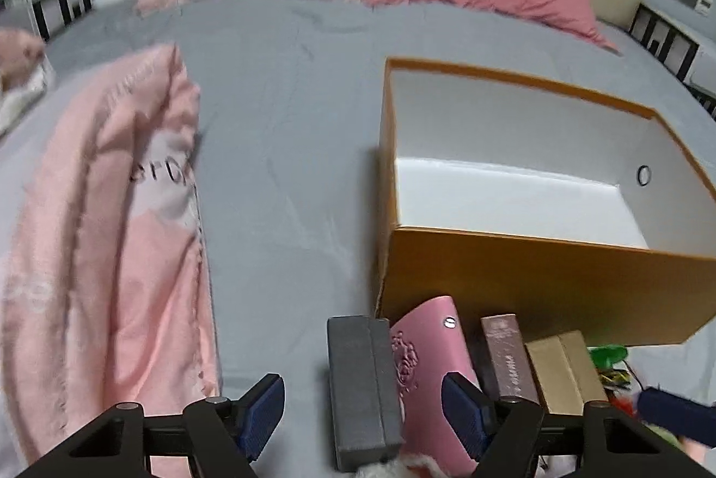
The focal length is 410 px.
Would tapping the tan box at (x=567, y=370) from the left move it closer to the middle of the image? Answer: no
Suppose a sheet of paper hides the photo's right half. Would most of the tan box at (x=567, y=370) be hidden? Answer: yes
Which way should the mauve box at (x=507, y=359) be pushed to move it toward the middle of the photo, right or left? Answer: left
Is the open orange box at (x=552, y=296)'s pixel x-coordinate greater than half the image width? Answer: yes
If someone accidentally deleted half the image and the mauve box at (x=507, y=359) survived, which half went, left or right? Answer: left
